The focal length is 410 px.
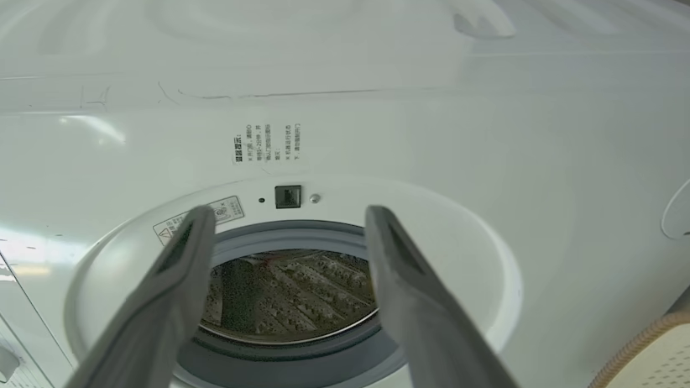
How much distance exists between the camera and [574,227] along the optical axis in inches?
16.04

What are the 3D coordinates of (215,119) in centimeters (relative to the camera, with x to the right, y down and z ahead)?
(-8.7, -5.0, 27.1)

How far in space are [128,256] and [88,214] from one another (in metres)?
0.070

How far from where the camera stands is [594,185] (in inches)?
14.88

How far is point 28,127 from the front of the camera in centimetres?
24.6

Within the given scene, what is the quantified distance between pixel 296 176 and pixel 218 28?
0.554ft

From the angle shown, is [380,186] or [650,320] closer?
[380,186]

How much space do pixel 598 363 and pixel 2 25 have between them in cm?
82.1

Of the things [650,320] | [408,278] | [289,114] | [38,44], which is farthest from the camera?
[650,320]

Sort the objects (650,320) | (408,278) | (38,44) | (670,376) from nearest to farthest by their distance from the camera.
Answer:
(408,278) < (38,44) < (670,376) < (650,320)

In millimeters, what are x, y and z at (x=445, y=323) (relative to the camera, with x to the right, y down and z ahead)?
(18, 24, 79)

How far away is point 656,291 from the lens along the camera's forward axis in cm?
50.9

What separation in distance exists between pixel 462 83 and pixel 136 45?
264 millimetres

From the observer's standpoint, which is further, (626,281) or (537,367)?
(537,367)

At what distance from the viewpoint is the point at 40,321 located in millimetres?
366

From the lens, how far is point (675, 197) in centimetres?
40.8

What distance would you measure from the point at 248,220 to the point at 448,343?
299mm

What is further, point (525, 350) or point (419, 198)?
point (525, 350)

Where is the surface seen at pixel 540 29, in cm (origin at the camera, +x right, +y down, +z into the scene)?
(17.9, -15.2, 40.9)

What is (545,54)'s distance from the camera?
1.160 feet

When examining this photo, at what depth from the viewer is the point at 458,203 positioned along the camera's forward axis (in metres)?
0.360

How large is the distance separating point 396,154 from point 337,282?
58.0 cm

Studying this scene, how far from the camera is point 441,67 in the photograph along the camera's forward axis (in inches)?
12.58
